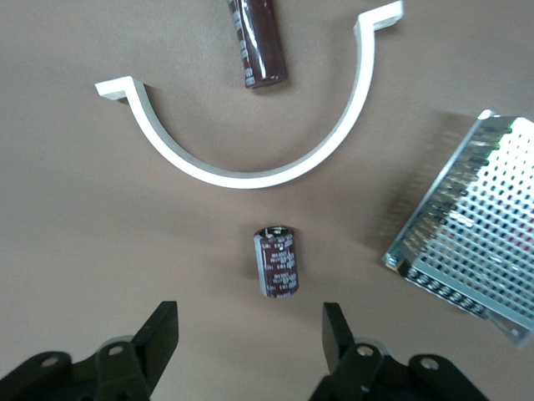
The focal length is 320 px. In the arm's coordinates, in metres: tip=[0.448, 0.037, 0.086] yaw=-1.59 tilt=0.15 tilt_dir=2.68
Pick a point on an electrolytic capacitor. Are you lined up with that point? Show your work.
Electrolytic capacitor: pixel (273, 241)
Where the gripper would land: (261, 267)
Error right in the picture ≈ 0.010 m
Error up in the picture ≈ 0.020 m
Picture right, in the arm's axes = (cos(yaw), sin(yaw)) = (cos(-1.59), sin(-1.59)) = (-0.019, -1.000)
Picture up, in the arm's axes = (-sin(yaw), cos(yaw)) = (1.000, -0.019)
Move = error right * picture right + error up * picture up = 0.010 * (-0.019, -1.000) + 0.020 * (1.000, -0.019) = (0.020, -0.010) m
Target = tip + move = (0.448, 0.037) + (0.020, -0.010) = (0.468, 0.027) m
Distance to move = sqrt(0.020^2 + (-0.010)^2) = 0.022 m
Lined up (within 0.02 m)? 0.022 >= 0.02, so no
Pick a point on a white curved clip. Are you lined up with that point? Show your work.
White curved clip: pixel (382, 17)
Where the gripper would land: (261, 267)
Error right in the picture ≈ 0.077 m
Error up in the picture ≈ 0.161 m
Picture right, in the arm's axes = (cos(yaw), sin(yaw)) = (cos(-1.59), sin(-1.59)) = (-0.019, -1.000)
Picture up, in the arm's axes = (-sin(yaw), cos(yaw)) = (1.000, -0.019)
Move = error right * picture right + error up * picture up = 0.077 * (-0.019, -1.000) + 0.161 * (1.000, -0.019) = (0.160, -0.080) m
Target = tip + move = (0.448, 0.037) + (0.160, -0.080) = (0.608, -0.043) m
Distance to move = sqrt(0.160^2 + (-0.080)^2) = 0.179 m
Lined up (within 0.02 m)? 0.179 >= 0.02, so no
